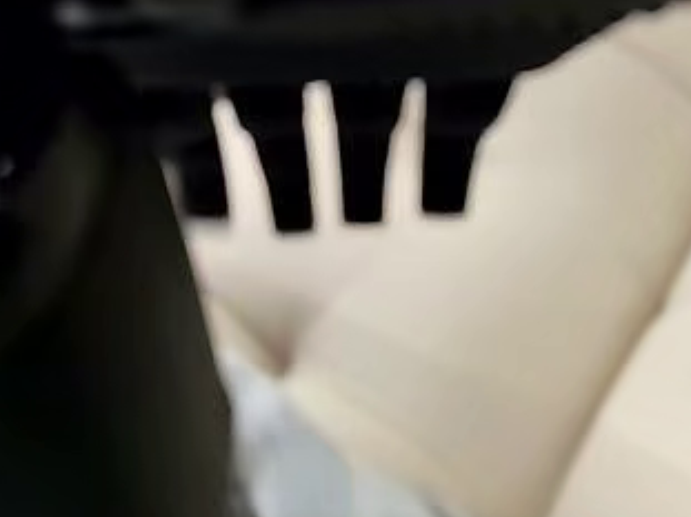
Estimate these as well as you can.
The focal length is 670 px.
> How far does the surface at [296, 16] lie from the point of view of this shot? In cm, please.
roughly 6.1 cm
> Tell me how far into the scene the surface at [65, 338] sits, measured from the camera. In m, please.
roughly 0.064 m
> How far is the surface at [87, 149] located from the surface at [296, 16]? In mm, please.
roughly 23 mm
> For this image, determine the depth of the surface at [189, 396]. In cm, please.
roughly 8.4 cm
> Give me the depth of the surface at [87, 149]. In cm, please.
roughly 6.3 cm
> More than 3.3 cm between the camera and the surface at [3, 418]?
yep
